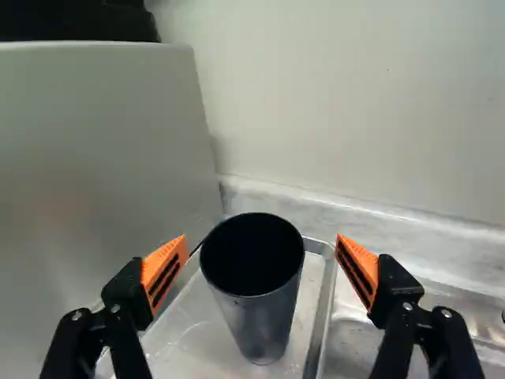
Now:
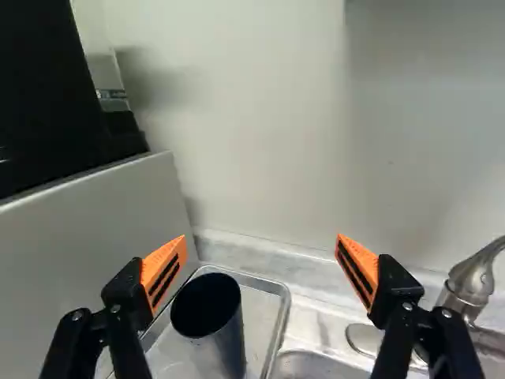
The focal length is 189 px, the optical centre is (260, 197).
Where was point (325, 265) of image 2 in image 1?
[386, 221]
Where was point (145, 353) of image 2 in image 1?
[164, 309]
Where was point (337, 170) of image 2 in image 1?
[439, 77]
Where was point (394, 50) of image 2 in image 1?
out of view
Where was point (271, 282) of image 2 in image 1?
[313, 239]
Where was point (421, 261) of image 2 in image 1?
out of view
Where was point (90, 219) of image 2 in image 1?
[75, 114]
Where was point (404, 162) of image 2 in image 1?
out of view
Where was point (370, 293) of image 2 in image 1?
on the gripper
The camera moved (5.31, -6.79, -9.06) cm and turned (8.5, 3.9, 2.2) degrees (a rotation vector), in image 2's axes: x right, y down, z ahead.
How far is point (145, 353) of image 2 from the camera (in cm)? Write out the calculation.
In image 1: (164, 309)
Lens distortion: small
Corrected for the turn = (164, 309) rotated by (-8.5, -3.9, -2.2) degrees = (141, 361)
Parallax in y = 361 - 353 = 8 px, too small to triangulate
Estimated depth ≈ 33.2 cm
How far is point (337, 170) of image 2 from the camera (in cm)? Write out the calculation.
In image 1: (439, 77)
Lens distortion: too large to triangulate
Estimated depth ≈ 33.9 cm
